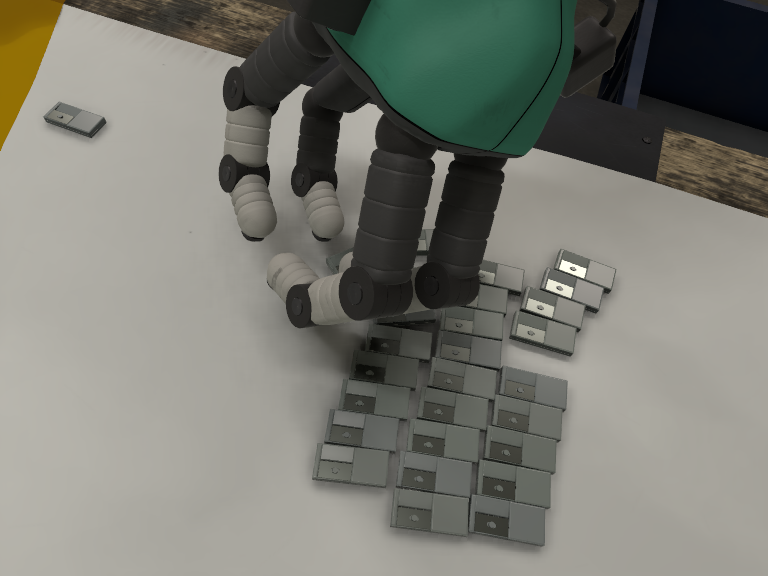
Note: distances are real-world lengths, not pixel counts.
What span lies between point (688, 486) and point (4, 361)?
0.29 meters

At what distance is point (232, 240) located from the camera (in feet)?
0.88

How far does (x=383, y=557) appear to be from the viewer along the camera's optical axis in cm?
20.0

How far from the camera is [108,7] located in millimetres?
359

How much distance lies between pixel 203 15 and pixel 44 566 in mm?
330

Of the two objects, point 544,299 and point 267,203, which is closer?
point 267,203

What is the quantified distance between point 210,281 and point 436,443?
0.13 meters

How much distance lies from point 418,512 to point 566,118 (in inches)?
9.90

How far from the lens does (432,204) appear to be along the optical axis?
0.944 feet

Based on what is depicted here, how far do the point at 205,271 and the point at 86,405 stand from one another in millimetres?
76

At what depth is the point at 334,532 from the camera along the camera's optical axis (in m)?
0.20

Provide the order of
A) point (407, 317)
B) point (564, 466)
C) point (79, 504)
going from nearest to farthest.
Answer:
point (79, 504) → point (564, 466) → point (407, 317)

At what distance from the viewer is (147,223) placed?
268mm

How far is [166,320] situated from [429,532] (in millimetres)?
144

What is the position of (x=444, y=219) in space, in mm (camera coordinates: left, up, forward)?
(-21, 24, 188)

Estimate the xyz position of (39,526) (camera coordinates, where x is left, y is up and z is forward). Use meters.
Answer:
(0.126, -0.087, 0.197)

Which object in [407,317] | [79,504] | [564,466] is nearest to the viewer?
[79,504]

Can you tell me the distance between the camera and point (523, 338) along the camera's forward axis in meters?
0.25

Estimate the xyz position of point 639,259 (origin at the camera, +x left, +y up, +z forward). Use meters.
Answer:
(-0.133, 0.015, 0.279)

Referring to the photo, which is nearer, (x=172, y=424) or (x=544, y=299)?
(x=172, y=424)

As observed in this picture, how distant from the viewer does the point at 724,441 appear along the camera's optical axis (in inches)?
9.16

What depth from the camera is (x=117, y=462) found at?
0.21 metres

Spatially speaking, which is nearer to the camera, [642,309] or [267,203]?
[267,203]
